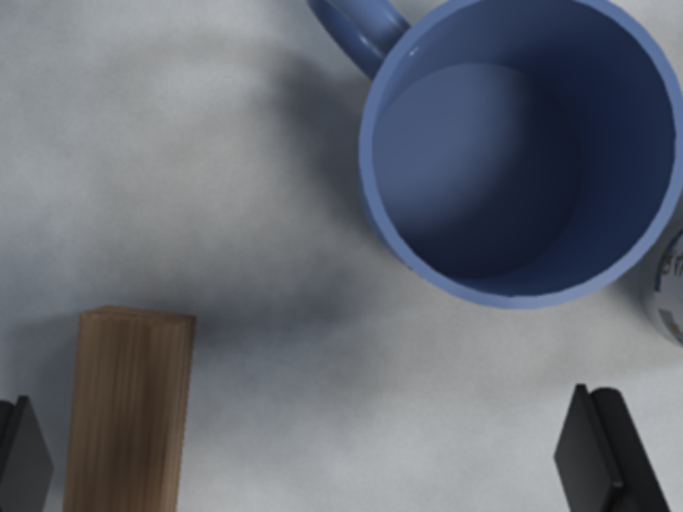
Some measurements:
What distance is the block @ 127,428 from the camera at in centimetres? Format: JSON
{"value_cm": 24.5}
Work out how far the mug @ 509,134 is from the camera's viewpoint. (in centimetres) Format: JSON
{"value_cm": 26.7}
What's the range from the camera to pixel 291,17 in centimetres? Format: JSON
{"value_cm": 27.1}
Can you tell how far pixel 364,470 is from the camera in centimetres? Format: JSON
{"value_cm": 27.5}
I'd like the distance from the camera to pixel 93,286. (in centimetres) Format: JSON
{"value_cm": 27.5}
Let me know the depth of pixel 646,283. (in centimetres) Format: JSON
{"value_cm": 26.4}
What depth does the camera see pixel 384,306 at in centimetres? Format: JSON
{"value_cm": 27.3}
Camera-to-pixel 530,171 range in centimetres? Format: JSON
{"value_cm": 26.7}
